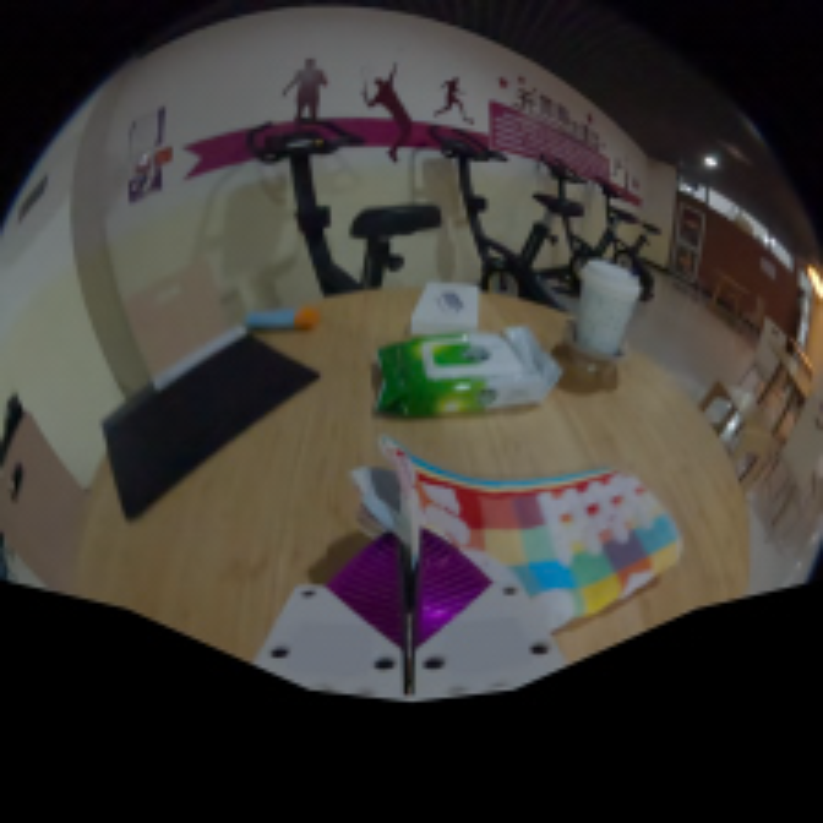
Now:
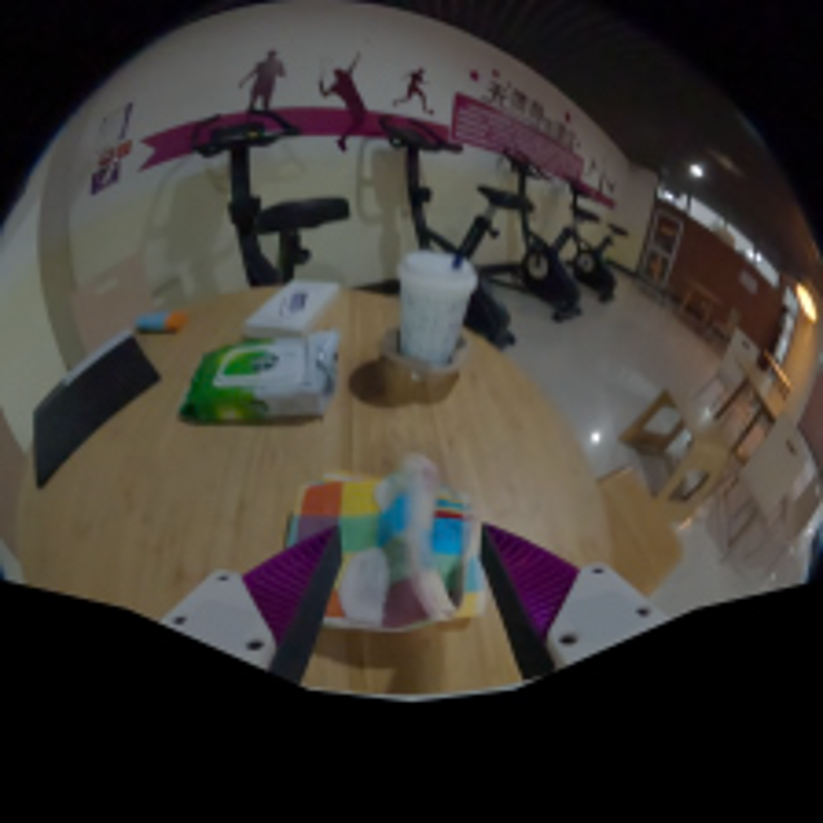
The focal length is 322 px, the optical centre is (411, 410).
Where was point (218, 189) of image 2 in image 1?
[274, 199]
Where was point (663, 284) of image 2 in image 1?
[693, 278]
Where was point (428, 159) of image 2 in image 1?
[476, 169]
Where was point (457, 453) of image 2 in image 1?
[647, 429]
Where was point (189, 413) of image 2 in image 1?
[391, 409]
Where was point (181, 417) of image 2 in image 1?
[380, 413]
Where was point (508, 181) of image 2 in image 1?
[548, 186]
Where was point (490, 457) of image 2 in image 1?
[666, 430]
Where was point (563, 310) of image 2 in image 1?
hidden
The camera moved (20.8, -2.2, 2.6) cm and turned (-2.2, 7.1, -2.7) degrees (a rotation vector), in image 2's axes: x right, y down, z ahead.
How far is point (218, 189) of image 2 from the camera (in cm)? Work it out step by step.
In image 1: (274, 199)
Lens distortion: too large to triangulate
Estimated depth ~ 119.7 cm
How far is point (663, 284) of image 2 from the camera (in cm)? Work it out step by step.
In image 1: (693, 278)
Lens distortion: too large to triangulate
Estimated depth ~ 443.2 cm
